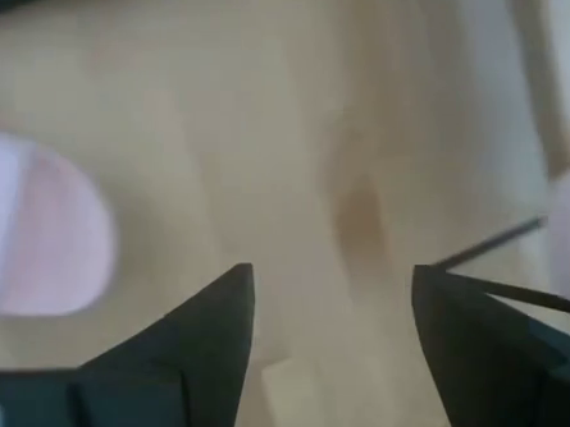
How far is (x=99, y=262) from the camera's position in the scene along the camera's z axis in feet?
0.800

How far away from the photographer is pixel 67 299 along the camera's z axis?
0.237 meters

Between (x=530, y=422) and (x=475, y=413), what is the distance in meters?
0.016

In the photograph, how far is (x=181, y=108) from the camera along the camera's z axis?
29.5cm

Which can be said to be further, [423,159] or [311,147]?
[423,159]

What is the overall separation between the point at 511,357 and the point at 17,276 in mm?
234

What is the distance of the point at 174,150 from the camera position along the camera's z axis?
0.294m

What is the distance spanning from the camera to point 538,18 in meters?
0.421

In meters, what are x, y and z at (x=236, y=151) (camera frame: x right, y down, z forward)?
(-0.036, -0.046, 0.311)

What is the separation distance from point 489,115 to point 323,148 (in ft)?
0.620

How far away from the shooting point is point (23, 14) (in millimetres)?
258

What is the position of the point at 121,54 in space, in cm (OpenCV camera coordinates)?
(-10.8, -10.5, 27.9)

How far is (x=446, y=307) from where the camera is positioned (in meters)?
0.087

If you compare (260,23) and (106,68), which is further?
(260,23)

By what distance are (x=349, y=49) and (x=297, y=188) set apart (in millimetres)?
124

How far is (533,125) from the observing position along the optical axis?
0.427 m

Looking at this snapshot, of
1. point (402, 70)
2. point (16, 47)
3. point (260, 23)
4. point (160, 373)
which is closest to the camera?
point (160, 373)

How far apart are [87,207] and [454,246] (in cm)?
31.5

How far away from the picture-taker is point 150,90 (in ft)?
0.942

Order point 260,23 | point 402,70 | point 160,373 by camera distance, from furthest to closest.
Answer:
point 402,70 > point 260,23 > point 160,373

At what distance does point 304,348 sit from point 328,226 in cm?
10.0

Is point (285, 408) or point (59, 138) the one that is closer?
point (59, 138)

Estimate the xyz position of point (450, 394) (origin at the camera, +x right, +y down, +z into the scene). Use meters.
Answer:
(0.035, 0.038, 0.086)
